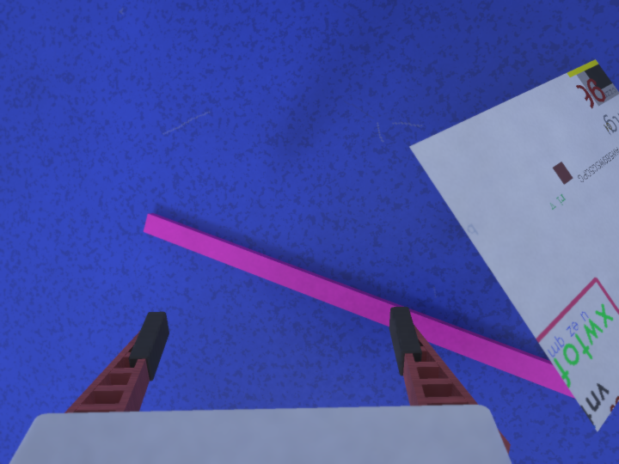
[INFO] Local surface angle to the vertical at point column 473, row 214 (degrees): 35
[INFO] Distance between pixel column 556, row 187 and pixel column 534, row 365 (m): 0.076
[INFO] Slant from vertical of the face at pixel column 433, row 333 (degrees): 90
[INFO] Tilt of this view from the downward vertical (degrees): 19
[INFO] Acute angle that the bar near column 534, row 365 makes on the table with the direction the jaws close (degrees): 18
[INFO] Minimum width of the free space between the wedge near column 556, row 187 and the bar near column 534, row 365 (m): 0.011
